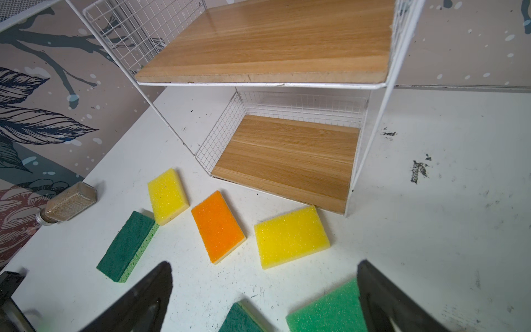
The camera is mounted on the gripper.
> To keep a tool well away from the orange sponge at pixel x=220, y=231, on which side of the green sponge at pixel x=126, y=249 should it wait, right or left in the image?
left
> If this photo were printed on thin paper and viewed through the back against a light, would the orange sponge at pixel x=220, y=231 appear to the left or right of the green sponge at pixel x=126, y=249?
left
